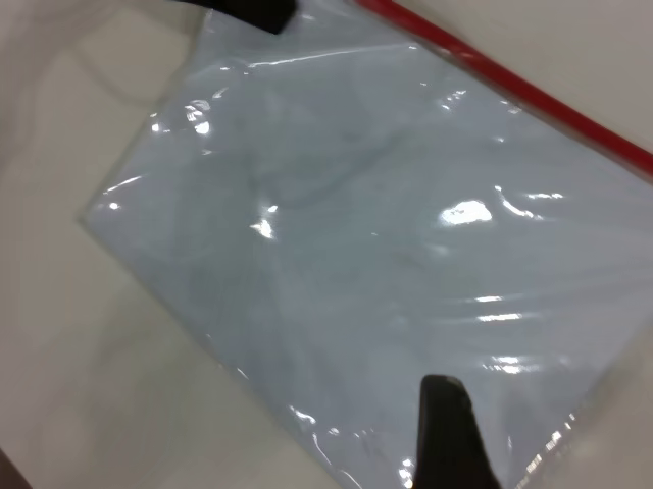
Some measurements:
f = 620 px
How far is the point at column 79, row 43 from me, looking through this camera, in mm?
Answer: 444
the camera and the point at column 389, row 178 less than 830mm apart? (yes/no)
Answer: Yes
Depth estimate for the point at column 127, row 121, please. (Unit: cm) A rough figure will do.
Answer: 42
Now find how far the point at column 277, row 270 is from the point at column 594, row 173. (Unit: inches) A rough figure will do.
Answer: 7
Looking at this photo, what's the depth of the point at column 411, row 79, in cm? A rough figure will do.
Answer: 36
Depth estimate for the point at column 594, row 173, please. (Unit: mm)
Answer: 317
